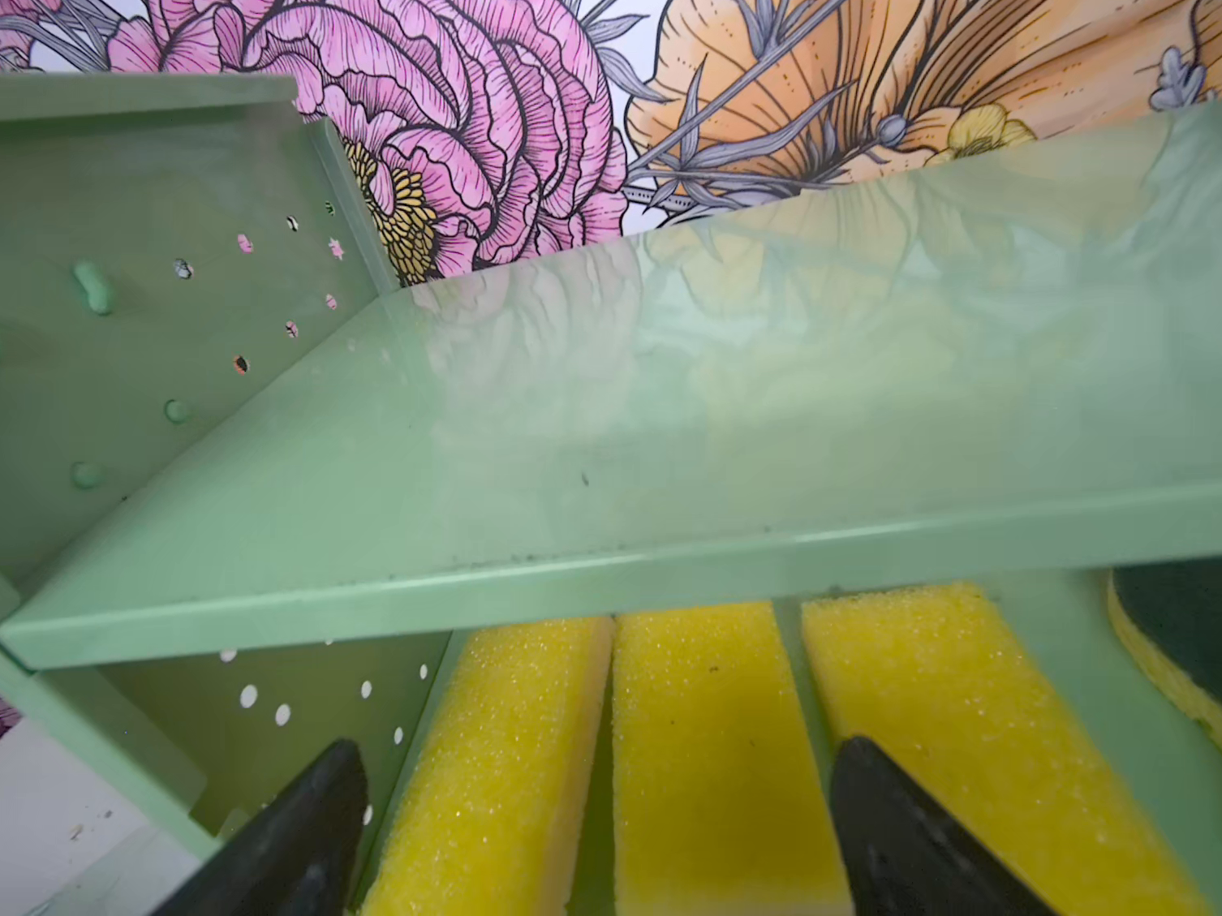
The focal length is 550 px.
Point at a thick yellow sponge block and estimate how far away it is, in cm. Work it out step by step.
Position in the image: (725, 836)
Endpoints: (613, 763), (813, 759)
Apparent size = √((813 − 613)² + (763 − 759)²) = 200 px
True size ≈ 6.6 cm
Distance from the camera = focal length × true size ÷ apparent size = 550 × 6.6 ÷ 200 = 18.1 cm
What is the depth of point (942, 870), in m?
0.065
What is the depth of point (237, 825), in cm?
14.4
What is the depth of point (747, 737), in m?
0.186
